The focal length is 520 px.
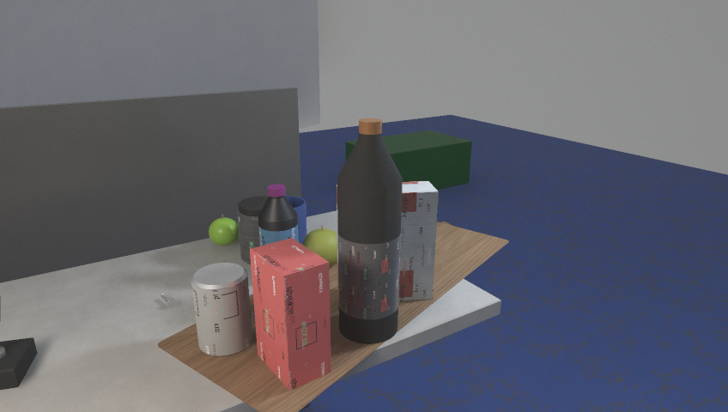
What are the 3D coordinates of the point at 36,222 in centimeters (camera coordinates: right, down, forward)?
(-70.9, 3.6, 111.7)

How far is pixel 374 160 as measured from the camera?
660mm

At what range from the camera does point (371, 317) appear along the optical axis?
718 millimetres

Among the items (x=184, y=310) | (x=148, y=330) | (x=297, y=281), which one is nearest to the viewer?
(x=297, y=281)

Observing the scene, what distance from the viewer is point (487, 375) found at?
6.137ft

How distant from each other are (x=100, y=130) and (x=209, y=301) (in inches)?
26.17

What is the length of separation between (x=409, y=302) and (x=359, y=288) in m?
0.165

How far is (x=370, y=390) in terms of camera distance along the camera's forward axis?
1789 mm

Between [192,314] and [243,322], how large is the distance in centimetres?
14.6

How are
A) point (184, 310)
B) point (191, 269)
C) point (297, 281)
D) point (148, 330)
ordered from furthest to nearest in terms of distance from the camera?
1. point (191, 269)
2. point (184, 310)
3. point (148, 330)
4. point (297, 281)

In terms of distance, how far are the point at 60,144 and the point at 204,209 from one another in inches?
13.93

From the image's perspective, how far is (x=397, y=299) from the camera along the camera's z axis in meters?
0.739

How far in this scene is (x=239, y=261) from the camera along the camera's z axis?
38.69 inches

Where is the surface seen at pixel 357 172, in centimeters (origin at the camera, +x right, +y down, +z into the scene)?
(-0.8, -4.2, 66.1)

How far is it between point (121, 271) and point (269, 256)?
0.453 metres

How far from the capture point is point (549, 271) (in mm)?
2649

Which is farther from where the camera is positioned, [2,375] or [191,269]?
[191,269]

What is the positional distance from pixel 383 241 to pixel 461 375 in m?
1.355

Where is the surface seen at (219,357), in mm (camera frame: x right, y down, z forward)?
(-197, 206, 702)

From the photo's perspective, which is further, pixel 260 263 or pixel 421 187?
pixel 421 187

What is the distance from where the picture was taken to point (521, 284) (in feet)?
8.260

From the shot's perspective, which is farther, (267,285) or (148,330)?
(148,330)

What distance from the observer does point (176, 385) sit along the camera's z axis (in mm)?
648
